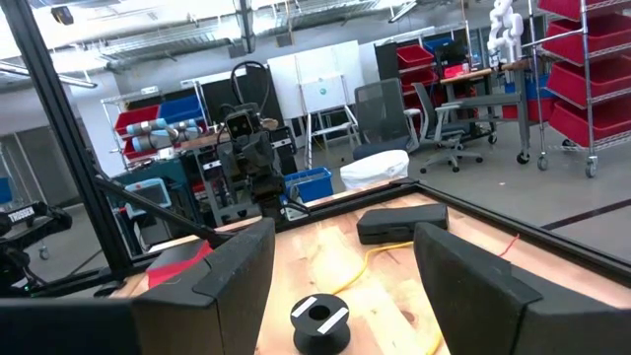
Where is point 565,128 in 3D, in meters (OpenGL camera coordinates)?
(2.109, 0.431, -2.694)

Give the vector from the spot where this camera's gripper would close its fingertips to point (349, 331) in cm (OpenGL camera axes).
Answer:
(2.7, -16.2, -26.9)

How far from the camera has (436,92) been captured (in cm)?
415.0

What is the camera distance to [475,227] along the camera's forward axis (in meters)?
0.553

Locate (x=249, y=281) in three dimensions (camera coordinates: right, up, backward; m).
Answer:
(-0.016, -0.025, -0.077)

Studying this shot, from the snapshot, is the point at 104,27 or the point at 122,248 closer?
the point at 122,248

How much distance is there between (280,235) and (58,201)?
560.7 cm

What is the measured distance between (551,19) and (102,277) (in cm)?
352.6

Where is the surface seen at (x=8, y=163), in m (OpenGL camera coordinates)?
(-4.399, 0.229, -4.508)

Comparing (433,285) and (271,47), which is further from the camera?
(271,47)

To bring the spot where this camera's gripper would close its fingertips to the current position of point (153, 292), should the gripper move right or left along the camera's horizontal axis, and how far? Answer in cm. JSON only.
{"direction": "left", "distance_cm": 4.1}

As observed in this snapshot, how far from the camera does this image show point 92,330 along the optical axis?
3.5 centimetres

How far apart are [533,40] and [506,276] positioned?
3.463 m

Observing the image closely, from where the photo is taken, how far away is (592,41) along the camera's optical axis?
231.3 centimetres

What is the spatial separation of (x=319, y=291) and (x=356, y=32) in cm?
547.8

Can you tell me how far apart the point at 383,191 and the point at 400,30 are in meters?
5.334

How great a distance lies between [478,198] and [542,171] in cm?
79.5

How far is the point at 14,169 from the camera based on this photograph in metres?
4.543

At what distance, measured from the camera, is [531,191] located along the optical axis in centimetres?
245.3

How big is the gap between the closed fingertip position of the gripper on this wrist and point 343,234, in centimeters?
56.1

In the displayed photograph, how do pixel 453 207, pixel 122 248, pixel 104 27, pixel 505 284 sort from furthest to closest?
pixel 104 27, pixel 122 248, pixel 453 207, pixel 505 284

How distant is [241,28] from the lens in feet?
16.126

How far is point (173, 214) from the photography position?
72.1 cm

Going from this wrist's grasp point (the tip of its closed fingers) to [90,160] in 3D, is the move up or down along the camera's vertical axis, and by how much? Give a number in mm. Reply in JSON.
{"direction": "up", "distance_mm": 59}

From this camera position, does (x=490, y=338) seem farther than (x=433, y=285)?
No

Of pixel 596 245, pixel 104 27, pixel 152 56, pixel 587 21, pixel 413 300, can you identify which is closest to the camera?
pixel 413 300

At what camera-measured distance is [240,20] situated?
15.969 feet
